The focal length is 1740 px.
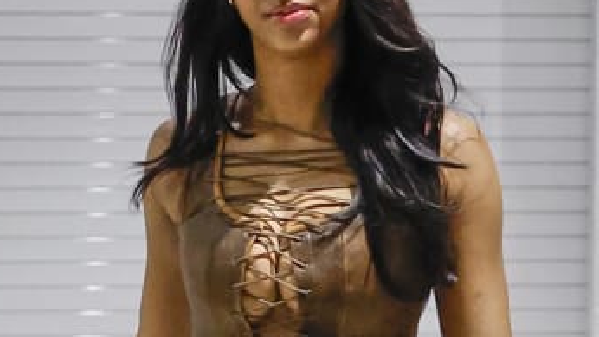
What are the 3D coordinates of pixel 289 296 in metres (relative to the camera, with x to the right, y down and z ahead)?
(-0.01, 0.15, 2.10)

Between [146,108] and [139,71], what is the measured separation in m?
0.10

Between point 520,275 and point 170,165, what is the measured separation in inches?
104

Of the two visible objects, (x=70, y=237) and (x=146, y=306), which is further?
(x=70, y=237)

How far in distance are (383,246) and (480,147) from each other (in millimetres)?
202

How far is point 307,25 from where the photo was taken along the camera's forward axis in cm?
209

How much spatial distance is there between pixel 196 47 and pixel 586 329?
271cm

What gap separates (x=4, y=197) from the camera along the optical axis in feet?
15.3

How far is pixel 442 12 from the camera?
473 cm

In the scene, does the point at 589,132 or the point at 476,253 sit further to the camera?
the point at 589,132

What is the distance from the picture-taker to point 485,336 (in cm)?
215

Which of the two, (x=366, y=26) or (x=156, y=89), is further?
(x=156, y=89)

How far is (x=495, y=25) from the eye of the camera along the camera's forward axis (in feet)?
15.6

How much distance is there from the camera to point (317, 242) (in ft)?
6.92

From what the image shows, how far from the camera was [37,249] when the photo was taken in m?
4.68

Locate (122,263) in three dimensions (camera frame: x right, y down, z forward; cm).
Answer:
(-48, 26, 470)

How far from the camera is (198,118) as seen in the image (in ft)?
7.32

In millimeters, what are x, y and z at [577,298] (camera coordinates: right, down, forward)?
(758, 354, 4746)

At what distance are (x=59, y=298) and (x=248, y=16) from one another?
2.69 meters

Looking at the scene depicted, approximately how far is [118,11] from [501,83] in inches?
41.5

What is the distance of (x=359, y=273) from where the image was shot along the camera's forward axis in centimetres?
211
